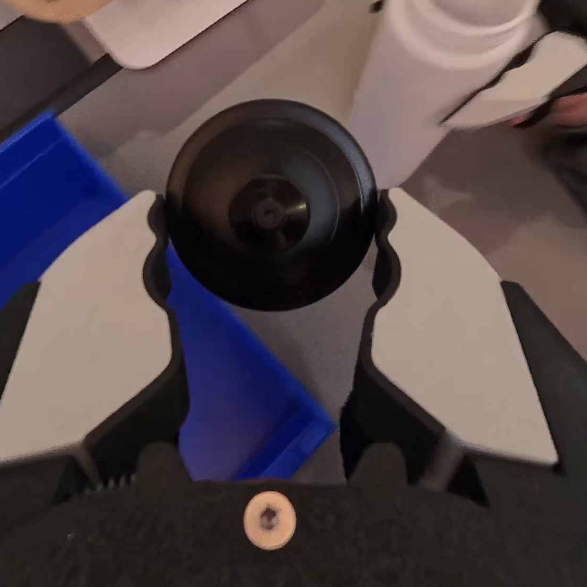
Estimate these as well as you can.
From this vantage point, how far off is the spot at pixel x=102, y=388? 70 millimeters
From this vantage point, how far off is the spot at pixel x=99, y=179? 358 millimeters
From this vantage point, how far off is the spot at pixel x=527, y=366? 76 millimeters
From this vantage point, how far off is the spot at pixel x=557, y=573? 52 millimeters
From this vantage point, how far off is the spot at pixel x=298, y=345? 366 millimeters
